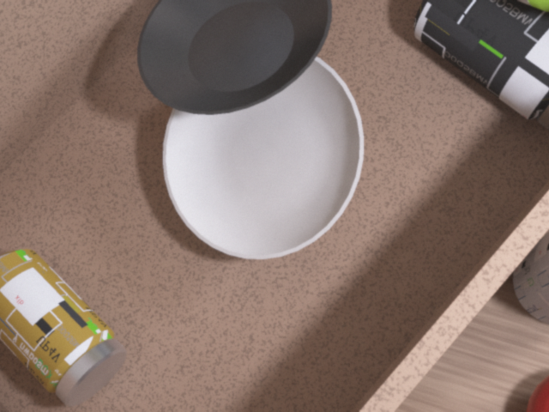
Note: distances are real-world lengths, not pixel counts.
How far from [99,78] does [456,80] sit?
1.089 feet

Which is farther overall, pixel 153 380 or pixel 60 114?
pixel 60 114

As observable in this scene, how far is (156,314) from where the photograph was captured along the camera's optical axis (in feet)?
1.82

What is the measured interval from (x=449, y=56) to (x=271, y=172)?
0.18 metres

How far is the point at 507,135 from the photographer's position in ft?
1.85

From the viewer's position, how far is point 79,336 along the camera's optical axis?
1.626 ft

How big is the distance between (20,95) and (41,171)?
7.7cm

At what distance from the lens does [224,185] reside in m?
0.55

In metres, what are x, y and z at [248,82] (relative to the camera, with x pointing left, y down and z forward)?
(0.020, -0.093, 0.494)

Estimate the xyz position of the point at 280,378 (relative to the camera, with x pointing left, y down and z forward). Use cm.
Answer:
(-0.5, 13.9, 52.9)

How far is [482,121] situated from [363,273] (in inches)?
6.74

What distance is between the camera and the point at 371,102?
0.59m

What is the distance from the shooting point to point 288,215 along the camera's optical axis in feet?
1.72

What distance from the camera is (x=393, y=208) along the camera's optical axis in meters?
0.56

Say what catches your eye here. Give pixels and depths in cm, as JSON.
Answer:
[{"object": "bowl", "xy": [268, 167], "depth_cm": 53.6}]

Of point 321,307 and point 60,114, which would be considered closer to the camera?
point 321,307

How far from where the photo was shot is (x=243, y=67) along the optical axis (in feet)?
1.65
